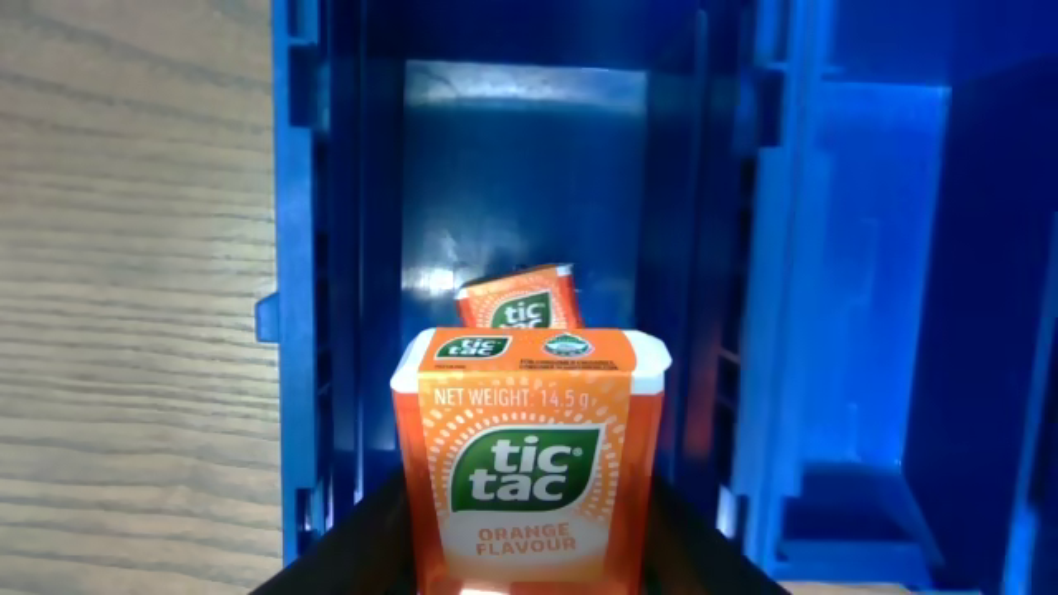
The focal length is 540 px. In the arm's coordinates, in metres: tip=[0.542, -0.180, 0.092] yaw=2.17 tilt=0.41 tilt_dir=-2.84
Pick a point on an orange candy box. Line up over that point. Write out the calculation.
Orange candy box: at (533, 463)
Going straight down, the gripper lands at: (518, 497)
Error right in the picture ≈ 0.001 m
Error up in the picture ≈ 0.015 m
Picture right, in the arm's axes = (cos(yaw), sin(yaw)) = (cos(2.17), sin(2.17)) = (-0.564, 0.826)
Picture up, in the arm's axes = (-sin(yaw), cos(yaw)) = (-0.826, -0.564)
Move = error right * picture right + error up * picture up = 0.001 * (-0.564, 0.826) + 0.015 * (-0.826, -0.564) = (-0.013, -0.008) m
Goal = tip + move = (0.542, -0.180) + (-0.013, -0.008) = (0.529, -0.188) m
Distance to move = sqrt((-0.013)^2 + (-0.008)^2) = 0.015 m
Already lined up (within 0.02 m)? 0.015 < 0.02, so yes
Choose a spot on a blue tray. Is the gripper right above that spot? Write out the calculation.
Blue tray: at (323, 248)
Going straight down, the gripper lands at: (518, 497)
Error right in the picture ≈ -0.036 m
Error up in the picture ≈ 0.044 m
Picture right, in the arm's axes = (cos(yaw), sin(yaw)) = (cos(2.17), sin(2.17)) = (-0.564, 0.826)
Picture up, in the arm's axes = (-sin(yaw), cos(yaw)) = (-0.826, -0.564)
Move = error right * picture right + error up * picture up = -0.036 * (-0.564, 0.826) + 0.044 * (-0.826, -0.564) = (-0.016, -0.055) m
Goal = tip + move = (0.542, -0.180) + (-0.016, -0.055) = (0.526, -0.235) m
Distance to move = sqrt((-0.016)^2 + (-0.055)^2) = 0.057 m
Lined up (within 0.02 m)? 0.057 >= 0.02, so no
